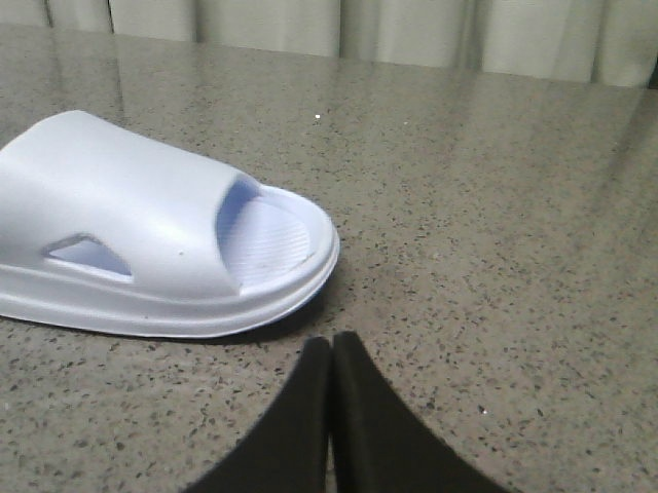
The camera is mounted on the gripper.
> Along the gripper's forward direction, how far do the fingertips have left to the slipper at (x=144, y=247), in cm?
That'd be 6.8 centimetres.
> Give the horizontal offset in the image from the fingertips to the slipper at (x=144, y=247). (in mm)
66 millimetres left or so.
